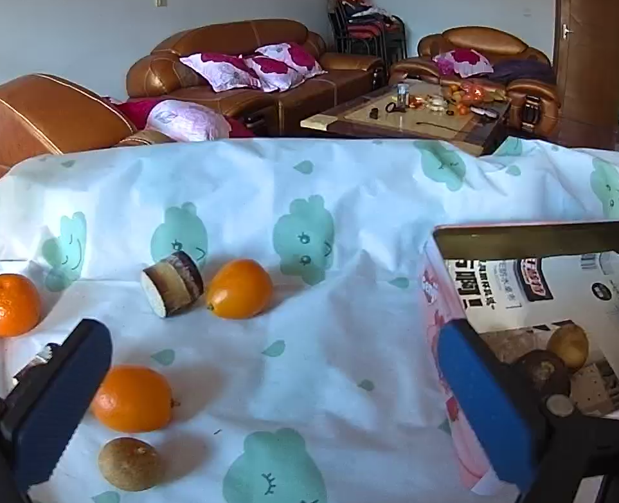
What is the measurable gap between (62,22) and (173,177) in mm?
2324

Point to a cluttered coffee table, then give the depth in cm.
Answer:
(402,112), 175.8 cm

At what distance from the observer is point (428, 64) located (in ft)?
10.298

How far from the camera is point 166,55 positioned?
7.233 feet

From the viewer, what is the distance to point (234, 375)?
19.9 centimetres

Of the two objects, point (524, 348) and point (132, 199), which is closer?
point (524, 348)

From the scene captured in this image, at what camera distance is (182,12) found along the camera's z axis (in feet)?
7.897

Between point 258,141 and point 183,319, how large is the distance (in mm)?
155

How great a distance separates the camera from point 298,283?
0.261 m

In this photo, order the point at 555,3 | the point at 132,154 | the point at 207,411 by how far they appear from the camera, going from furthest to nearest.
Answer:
the point at 555,3, the point at 132,154, the point at 207,411

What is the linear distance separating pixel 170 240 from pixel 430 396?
20.5cm

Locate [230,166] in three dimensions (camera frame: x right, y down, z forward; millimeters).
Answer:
(-60, -64, 292)

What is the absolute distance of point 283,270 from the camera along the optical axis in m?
0.270

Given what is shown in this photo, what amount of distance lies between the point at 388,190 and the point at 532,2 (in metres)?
4.314

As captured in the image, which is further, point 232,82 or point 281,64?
point 281,64

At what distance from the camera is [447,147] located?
31.6 centimetres

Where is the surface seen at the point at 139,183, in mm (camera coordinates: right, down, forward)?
(-133, -51, 283)

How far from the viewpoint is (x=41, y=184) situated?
275 millimetres
